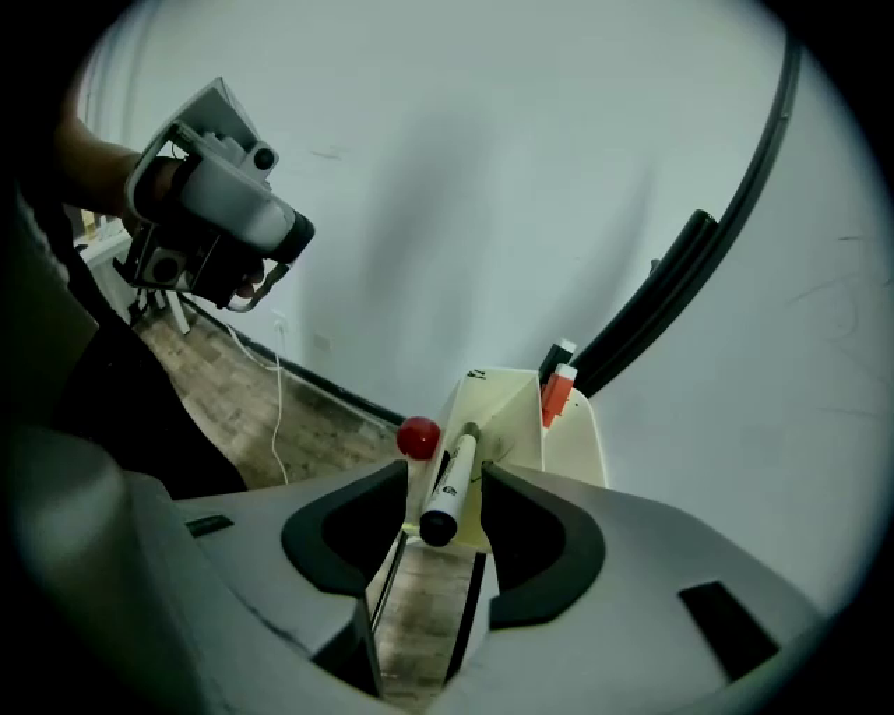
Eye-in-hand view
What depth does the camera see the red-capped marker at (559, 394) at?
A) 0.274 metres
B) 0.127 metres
B)
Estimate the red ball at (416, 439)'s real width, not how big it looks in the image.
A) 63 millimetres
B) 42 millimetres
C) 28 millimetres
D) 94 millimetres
C)
